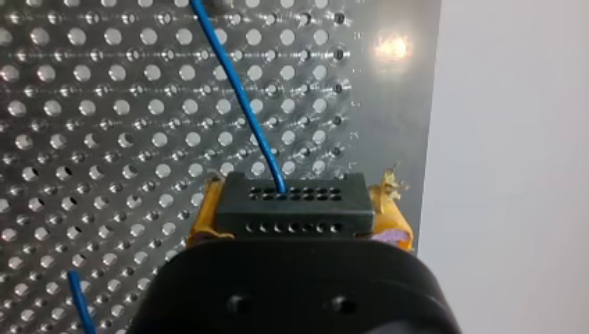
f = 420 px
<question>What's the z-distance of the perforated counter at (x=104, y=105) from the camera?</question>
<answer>265mm</answer>
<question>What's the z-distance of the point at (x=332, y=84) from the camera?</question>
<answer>287mm</answer>
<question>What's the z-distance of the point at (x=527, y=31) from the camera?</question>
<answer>313mm</answer>
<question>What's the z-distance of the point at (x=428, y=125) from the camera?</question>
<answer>305mm</answer>
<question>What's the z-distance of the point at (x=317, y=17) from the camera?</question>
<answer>274mm</answer>
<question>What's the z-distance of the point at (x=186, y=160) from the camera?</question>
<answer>295mm</answer>
